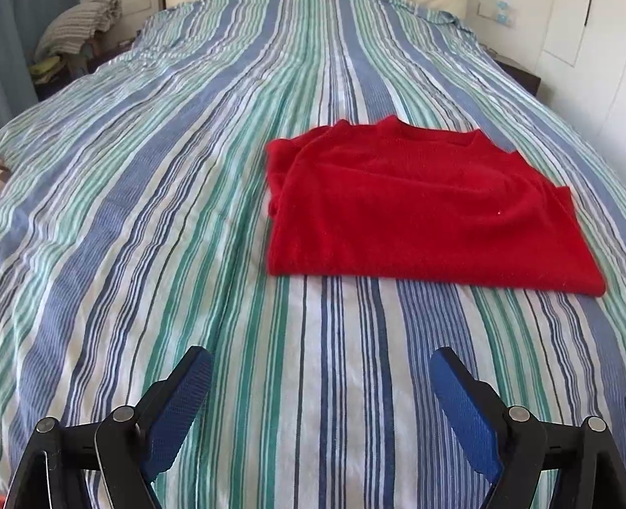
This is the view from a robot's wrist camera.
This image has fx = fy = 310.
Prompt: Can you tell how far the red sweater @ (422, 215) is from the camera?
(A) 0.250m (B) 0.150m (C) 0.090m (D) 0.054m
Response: (A)

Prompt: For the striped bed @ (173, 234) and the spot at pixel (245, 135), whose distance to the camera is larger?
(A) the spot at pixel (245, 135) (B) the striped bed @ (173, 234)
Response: (A)

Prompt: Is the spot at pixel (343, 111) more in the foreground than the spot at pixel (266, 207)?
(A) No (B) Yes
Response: (A)

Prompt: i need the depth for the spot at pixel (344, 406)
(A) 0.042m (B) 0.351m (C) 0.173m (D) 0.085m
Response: (C)

